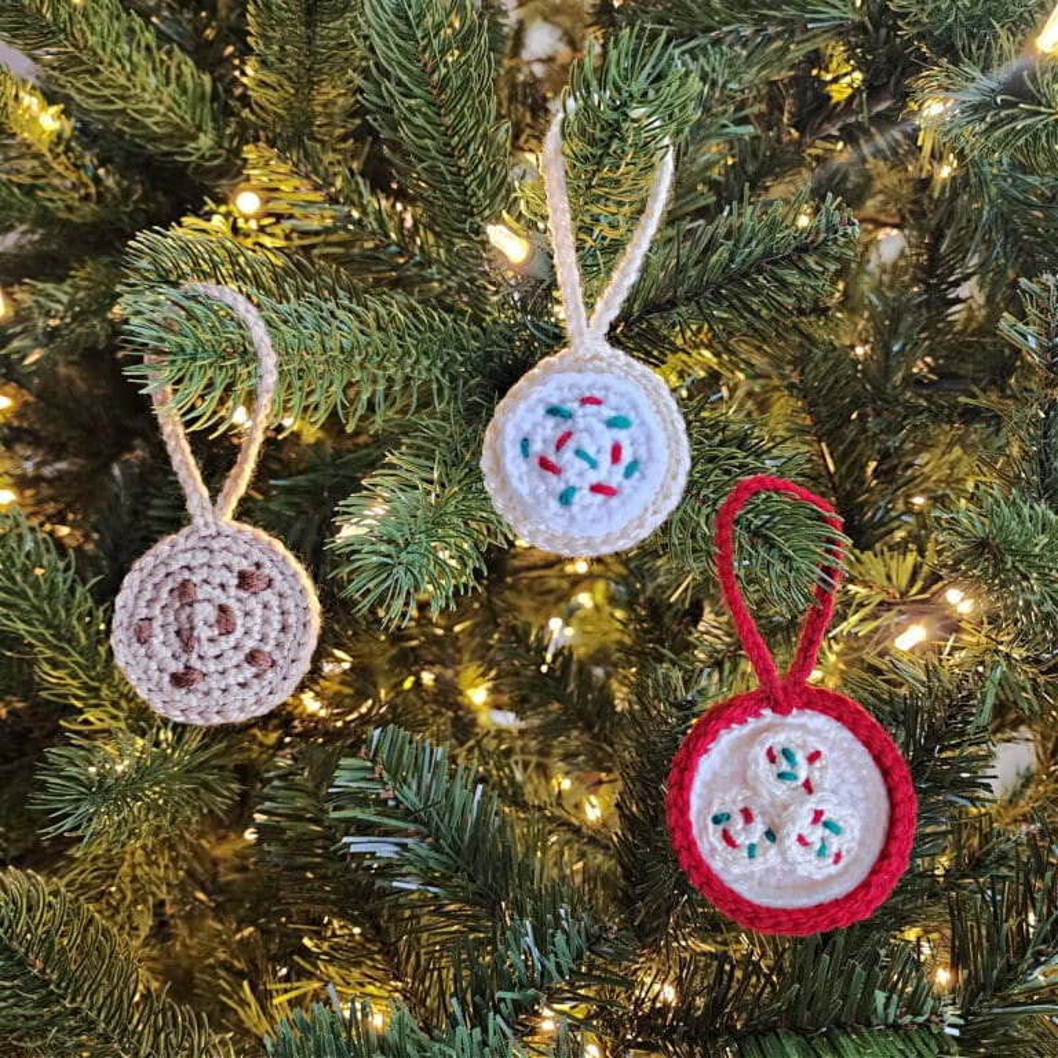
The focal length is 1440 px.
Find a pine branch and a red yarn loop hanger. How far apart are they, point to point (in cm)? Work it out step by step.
Pine branch: at (301, 331), depth: about 42.7 cm
Red yarn loop hanger: at (741, 609), depth: about 43.0 cm
Gap in the image plane: about 15.5 cm
Depth gap = 43.0 - 42.7 = 0.3 cm
Distance = sqrt(gap in the image plane^2 + depth gap^2) = sqrt(15.5^2 + 0.3^2) = 15.5 cm
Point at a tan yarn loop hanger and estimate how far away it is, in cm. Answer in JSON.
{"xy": [568, 241], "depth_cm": 42.7}
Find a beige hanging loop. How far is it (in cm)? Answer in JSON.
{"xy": [252, 431], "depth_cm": 44.7}
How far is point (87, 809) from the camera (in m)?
0.45
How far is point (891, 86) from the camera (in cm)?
53.8
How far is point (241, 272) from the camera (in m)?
0.45
